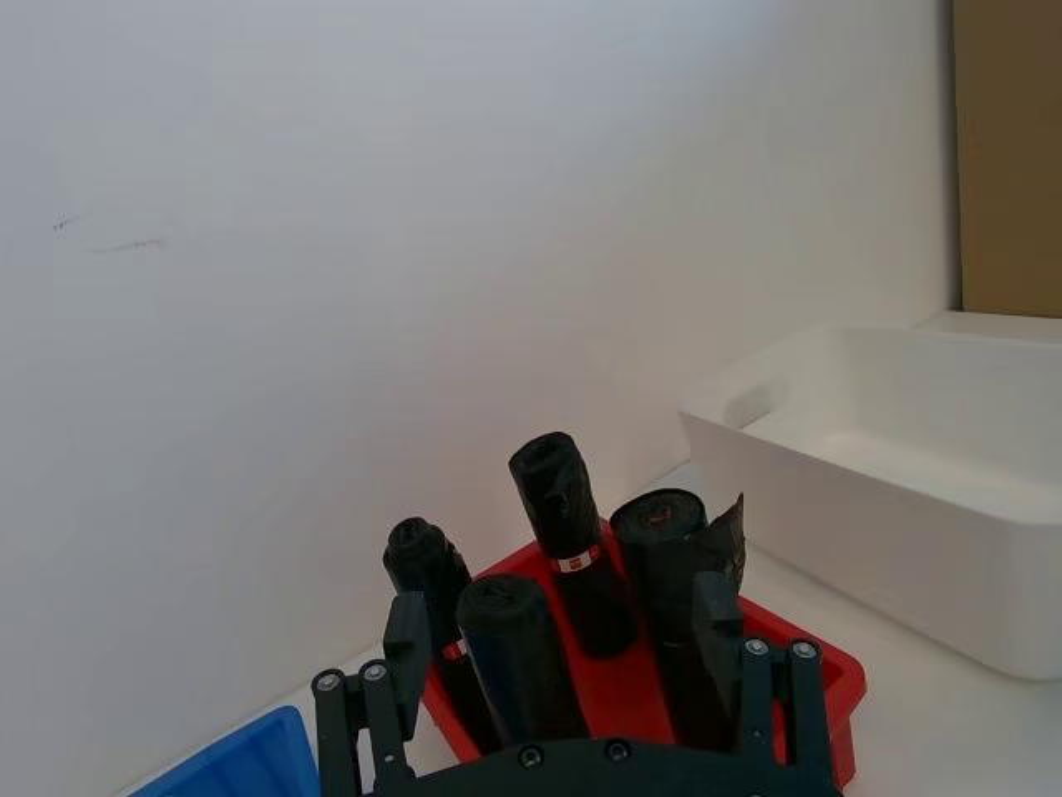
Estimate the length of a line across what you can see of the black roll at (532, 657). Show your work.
Real span ~ 3.8 cm
Opposite edges: (479, 676), (562, 647)
Span in the image = sqrt((562 - 479)**2 + (676 - 647)**2) = 88 px
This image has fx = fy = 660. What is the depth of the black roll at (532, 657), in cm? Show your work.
Depth = focal length * real span / span in the image = 660 * 3.8 / 88 = 28.5 cm
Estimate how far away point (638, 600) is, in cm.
31.5
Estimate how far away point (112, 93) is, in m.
0.396
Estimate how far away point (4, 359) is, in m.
0.391
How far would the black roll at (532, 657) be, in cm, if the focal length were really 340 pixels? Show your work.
Depth = focal length * real span / span in the image = 340 * 3.8 / 88 = 14.7 cm
